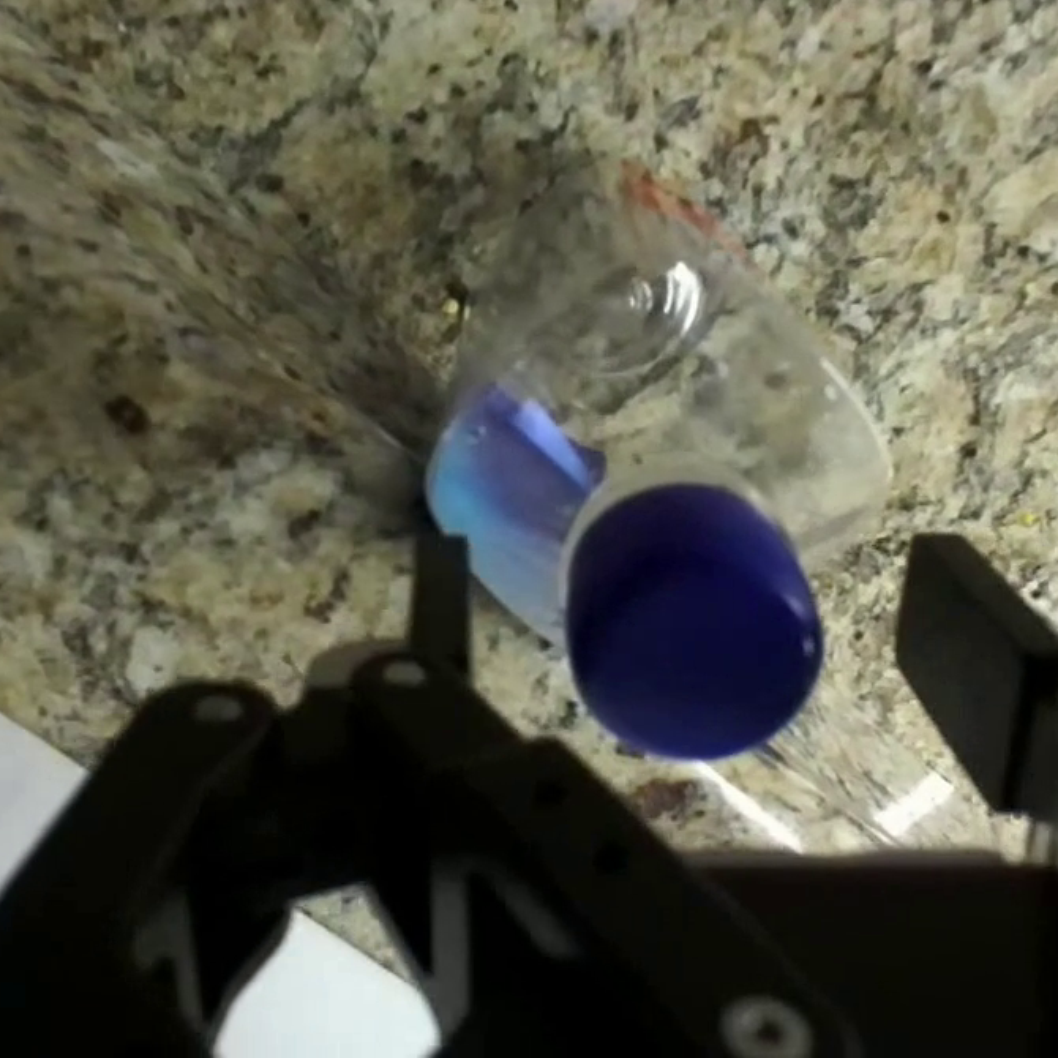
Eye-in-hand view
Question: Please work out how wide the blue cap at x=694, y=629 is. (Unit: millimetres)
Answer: About 29 millimetres, judging by the image.

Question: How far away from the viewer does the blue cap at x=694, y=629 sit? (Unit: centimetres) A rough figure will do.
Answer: The depth is 13 centimetres.

